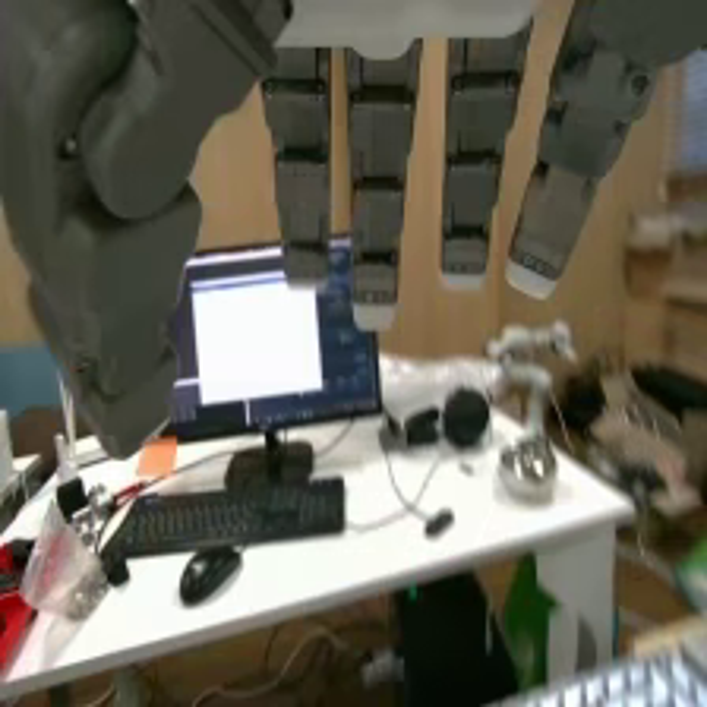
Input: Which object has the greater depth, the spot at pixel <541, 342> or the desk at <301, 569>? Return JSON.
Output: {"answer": "spot at pixel <541, 342>"}
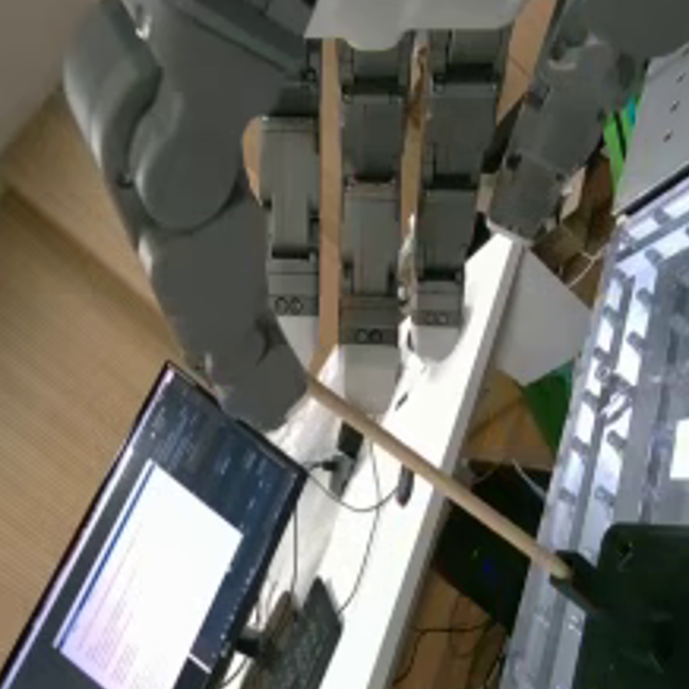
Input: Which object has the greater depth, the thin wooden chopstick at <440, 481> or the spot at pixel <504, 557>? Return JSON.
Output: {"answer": "spot at pixel <504, 557>"}
